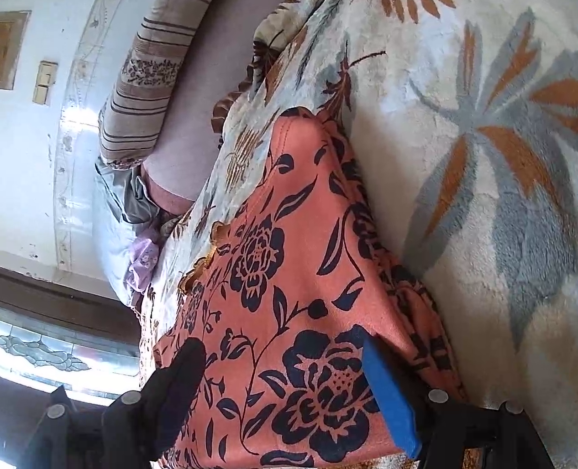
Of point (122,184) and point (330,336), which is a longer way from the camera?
Point (122,184)
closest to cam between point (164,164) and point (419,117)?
Point (419,117)
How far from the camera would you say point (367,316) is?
11.0 cm
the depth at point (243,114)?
52.1 cm
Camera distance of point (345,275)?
12.8 cm
